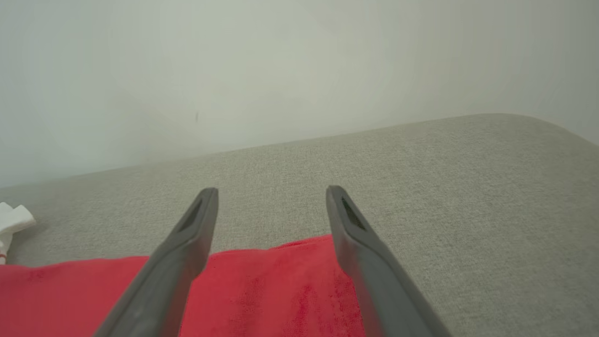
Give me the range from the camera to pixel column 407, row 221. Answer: 20.0 centimeters.
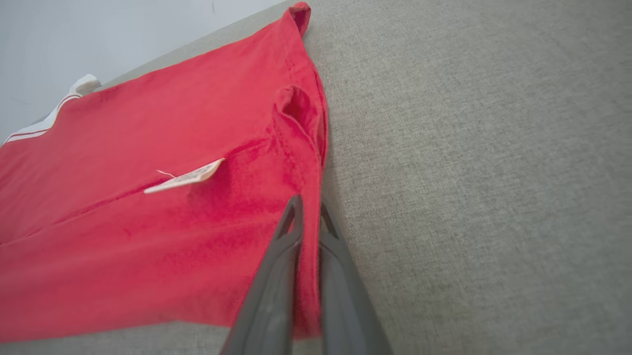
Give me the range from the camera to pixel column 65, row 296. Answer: 13.0 centimeters.
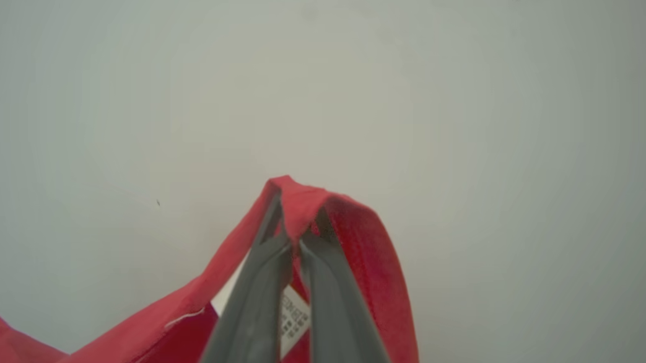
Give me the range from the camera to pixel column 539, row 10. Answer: 28.1 centimeters.
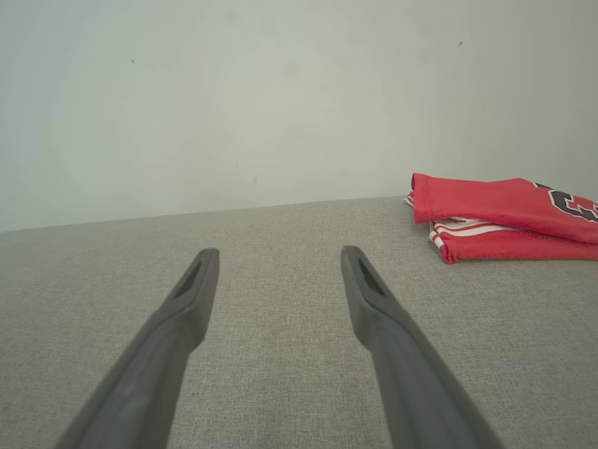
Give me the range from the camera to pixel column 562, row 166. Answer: 59.0 centimeters.
